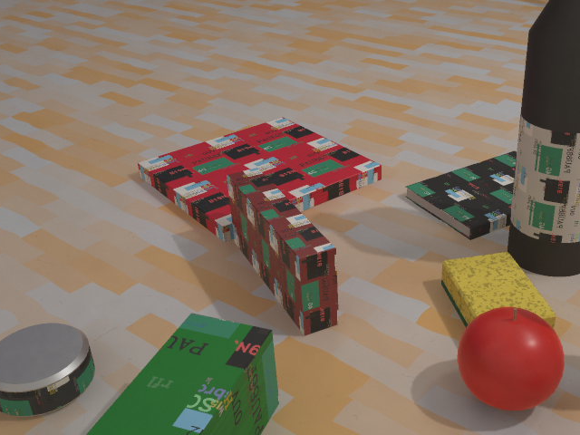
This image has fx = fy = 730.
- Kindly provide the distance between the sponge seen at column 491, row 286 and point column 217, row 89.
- ~73.1cm
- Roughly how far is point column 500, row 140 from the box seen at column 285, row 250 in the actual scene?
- ~48.2cm
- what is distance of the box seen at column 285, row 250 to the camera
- ~64.8cm
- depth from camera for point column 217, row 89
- ~125.7cm
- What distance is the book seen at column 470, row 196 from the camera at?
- ~83.8cm
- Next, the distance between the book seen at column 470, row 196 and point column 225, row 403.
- ~45.5cm
